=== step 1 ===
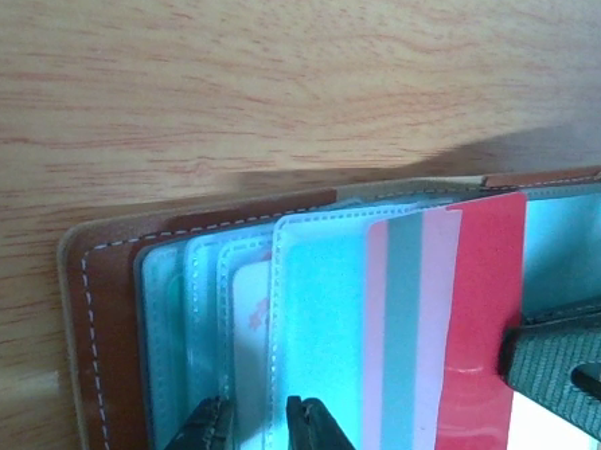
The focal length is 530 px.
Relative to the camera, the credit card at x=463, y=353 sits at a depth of 13 cm.
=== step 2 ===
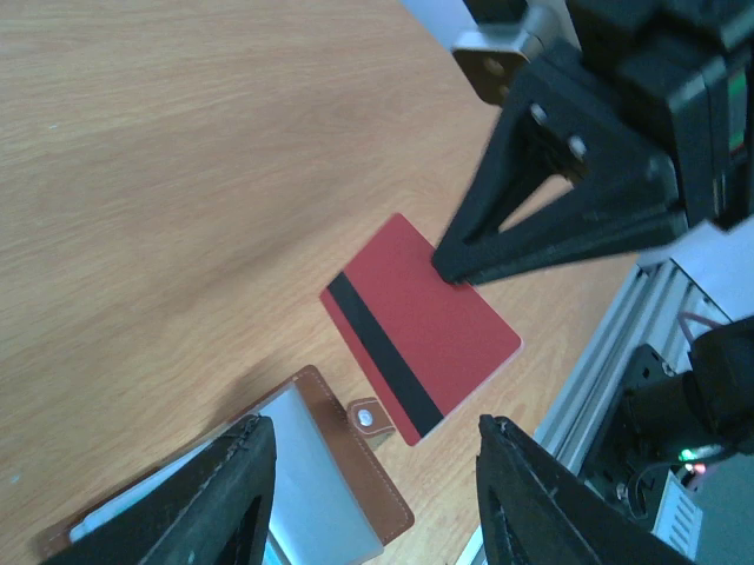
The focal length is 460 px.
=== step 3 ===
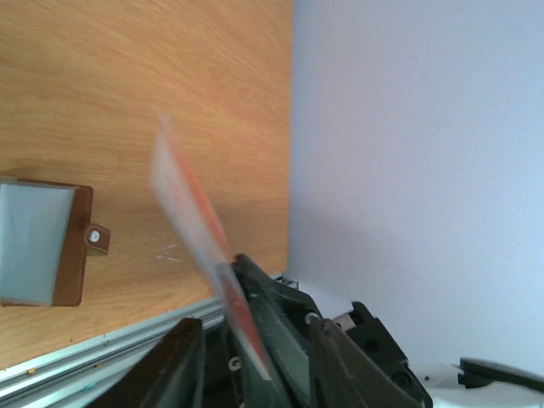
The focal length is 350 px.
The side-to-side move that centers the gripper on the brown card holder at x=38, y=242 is 17 cm to the left.
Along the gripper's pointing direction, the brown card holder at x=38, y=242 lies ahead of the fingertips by 16 cm.
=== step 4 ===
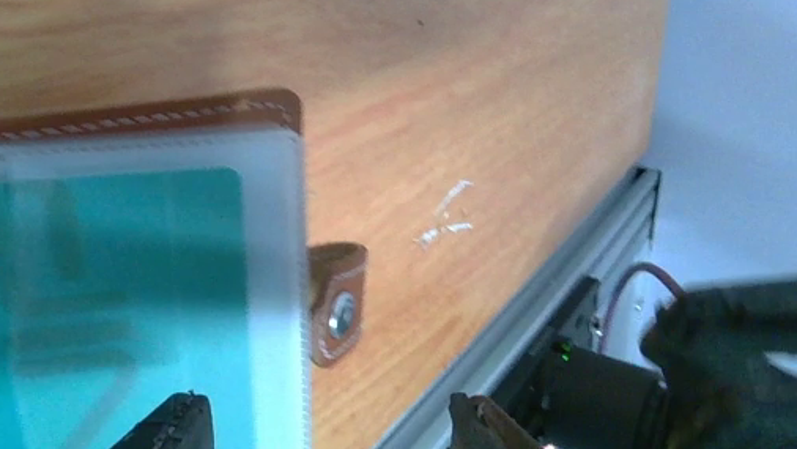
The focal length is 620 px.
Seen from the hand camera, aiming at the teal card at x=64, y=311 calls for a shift up.
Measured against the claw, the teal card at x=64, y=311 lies left.
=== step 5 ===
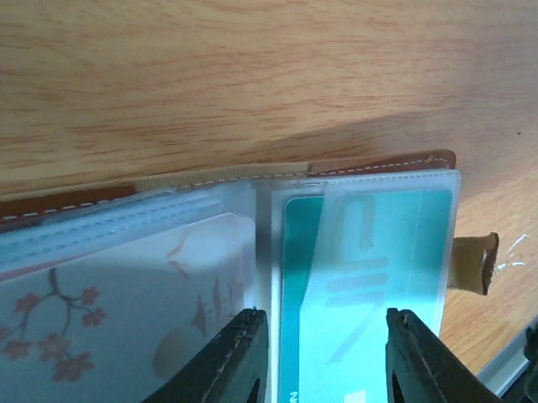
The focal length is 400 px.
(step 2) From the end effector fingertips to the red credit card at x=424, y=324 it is 8 cm.
